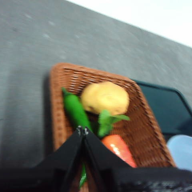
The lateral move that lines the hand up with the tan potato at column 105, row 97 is 3.8 centimeters right.
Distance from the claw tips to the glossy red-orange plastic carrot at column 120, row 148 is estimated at 16.8 centimeters.
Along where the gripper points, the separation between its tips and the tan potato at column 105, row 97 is 17.4 centimeters.
